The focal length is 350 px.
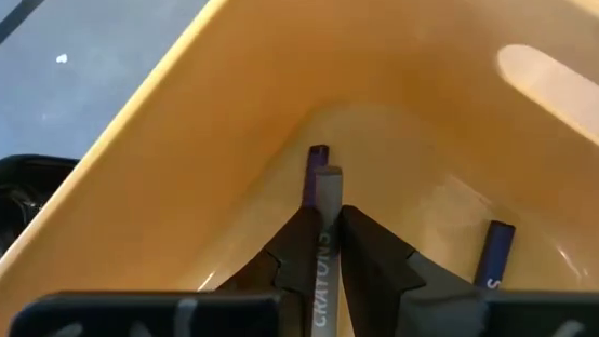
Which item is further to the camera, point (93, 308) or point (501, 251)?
point (501, 251)

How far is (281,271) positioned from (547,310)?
0.134ft

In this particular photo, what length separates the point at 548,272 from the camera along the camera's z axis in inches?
4.92

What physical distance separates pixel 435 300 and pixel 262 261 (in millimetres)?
33

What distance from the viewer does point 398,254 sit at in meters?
0.07

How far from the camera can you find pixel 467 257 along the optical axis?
0.422ft

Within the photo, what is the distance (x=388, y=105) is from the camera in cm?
14.0

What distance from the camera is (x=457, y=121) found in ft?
0.41

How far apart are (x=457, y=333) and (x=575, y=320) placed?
0.039ft

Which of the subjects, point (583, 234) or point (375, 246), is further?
point (583, 234)

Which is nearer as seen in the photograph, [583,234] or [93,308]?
[93,308]

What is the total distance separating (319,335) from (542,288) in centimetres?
8.4

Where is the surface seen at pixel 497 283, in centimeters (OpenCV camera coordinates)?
(6.9, 4.0, 12.1)

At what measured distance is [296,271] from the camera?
0.07 m

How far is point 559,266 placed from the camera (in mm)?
124

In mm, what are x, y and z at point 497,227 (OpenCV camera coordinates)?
(69, 21, 122)

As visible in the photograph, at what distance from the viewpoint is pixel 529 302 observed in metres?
0.04

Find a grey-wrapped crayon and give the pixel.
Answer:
[327,231]
